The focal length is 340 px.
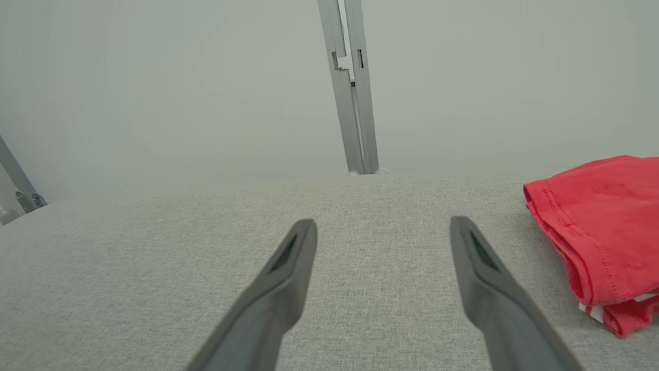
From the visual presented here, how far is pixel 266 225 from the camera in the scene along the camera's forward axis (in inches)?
15.02

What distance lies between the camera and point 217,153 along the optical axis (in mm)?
866

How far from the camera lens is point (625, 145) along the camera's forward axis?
2.026 feet

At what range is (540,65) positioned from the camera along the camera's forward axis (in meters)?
0.60

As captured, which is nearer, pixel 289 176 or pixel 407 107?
pixel 407 107

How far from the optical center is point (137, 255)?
1.236ft

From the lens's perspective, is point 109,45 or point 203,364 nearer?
point 203,364

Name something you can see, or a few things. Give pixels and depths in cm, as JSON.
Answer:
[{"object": "garment", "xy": [657, 222], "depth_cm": 19.6}]

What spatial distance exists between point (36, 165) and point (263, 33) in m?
0.82

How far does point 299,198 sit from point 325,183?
4.7cm

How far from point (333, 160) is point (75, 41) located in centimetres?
62.9

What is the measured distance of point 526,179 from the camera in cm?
37.8

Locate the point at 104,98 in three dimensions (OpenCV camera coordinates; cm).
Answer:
(-53.2, -20.7, 86.6)

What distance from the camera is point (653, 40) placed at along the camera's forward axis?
53.1 centimetres

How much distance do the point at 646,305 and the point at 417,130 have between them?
0.57 m

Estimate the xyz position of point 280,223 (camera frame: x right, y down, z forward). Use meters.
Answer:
(-0.052, 0.042, 0.378)

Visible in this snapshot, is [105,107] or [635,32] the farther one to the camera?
[105,107]

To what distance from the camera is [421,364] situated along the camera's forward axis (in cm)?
20.3
